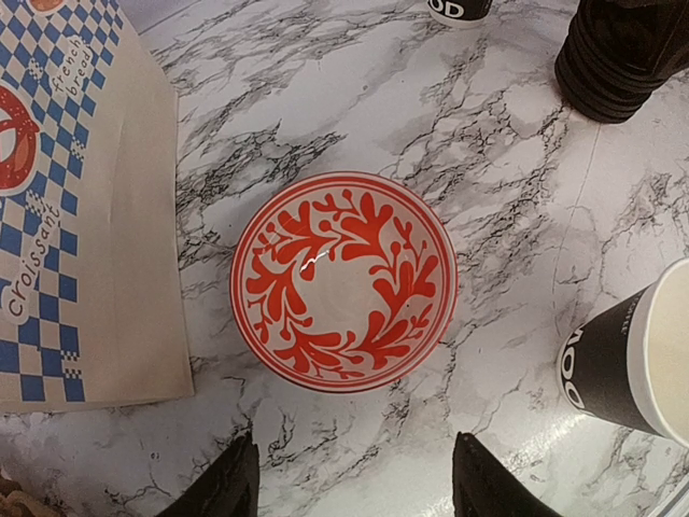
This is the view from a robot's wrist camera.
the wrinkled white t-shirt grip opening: No wrinkled white t-shirt in view
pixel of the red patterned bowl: (345, 282)
